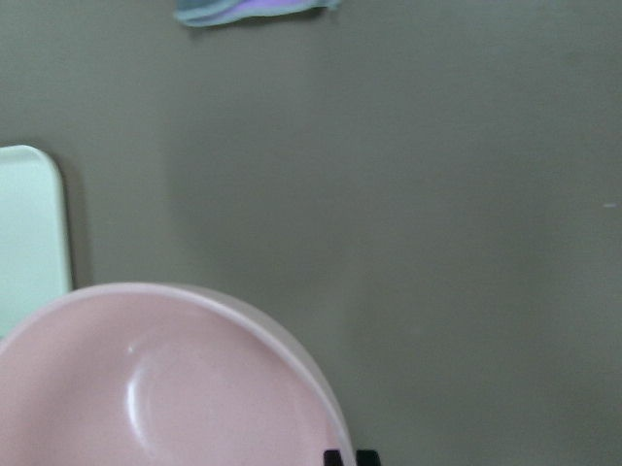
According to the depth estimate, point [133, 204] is 0.370 metres from the camera.
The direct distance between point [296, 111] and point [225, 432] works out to 0.212 metres.
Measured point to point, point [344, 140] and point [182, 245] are 0.154 metres apart.
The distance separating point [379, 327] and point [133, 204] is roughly 0.221 metres.
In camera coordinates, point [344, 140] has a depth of 0.307 metres.
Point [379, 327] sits 0.309 metres from the camera.
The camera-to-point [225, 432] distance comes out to 0.200 metres.
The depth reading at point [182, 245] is 0.357 metres.
